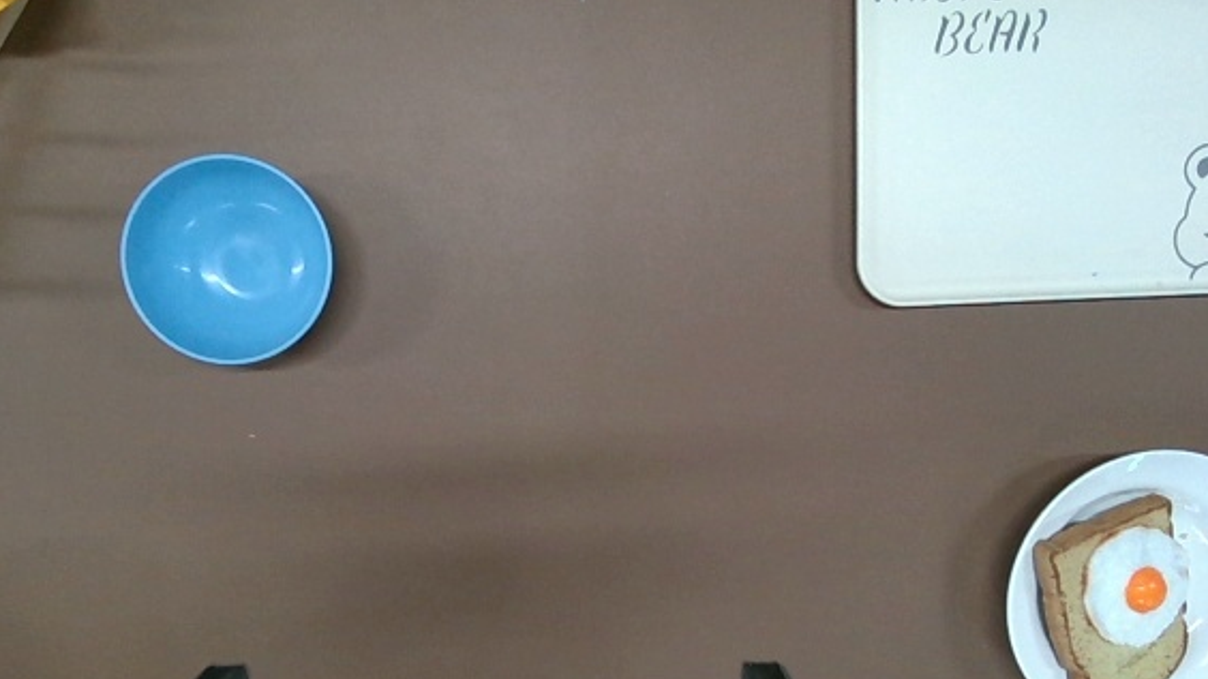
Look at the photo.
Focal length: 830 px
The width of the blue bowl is 13.3cm.
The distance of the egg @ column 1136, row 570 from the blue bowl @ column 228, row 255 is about 69.4cm.
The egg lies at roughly 60.6cm from the camera.
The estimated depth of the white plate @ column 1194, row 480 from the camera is 61.4cm.
